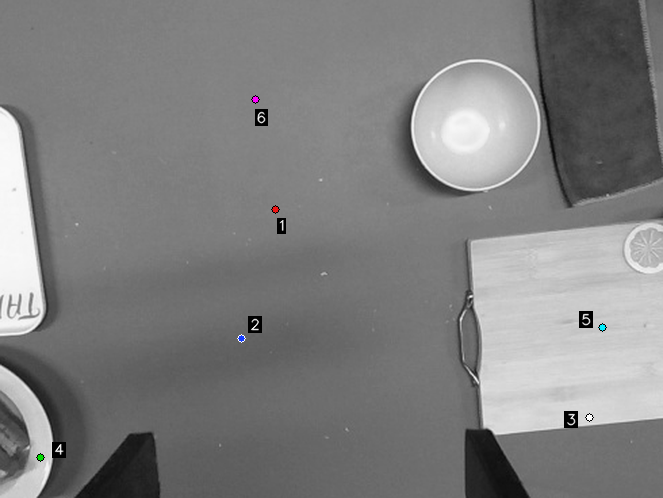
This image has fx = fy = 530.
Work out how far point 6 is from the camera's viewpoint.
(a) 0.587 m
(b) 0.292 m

a

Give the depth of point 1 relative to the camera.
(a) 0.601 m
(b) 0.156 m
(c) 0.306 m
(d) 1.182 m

a

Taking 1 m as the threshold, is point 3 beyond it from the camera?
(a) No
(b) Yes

a

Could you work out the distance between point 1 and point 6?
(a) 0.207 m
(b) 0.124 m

b

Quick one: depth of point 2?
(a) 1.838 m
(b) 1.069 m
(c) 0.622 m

c

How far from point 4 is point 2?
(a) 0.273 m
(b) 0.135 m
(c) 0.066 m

a

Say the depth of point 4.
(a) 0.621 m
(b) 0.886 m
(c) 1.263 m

a

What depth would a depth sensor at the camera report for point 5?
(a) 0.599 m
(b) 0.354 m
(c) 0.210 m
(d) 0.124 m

a

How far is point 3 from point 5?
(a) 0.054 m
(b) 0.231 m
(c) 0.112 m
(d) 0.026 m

c

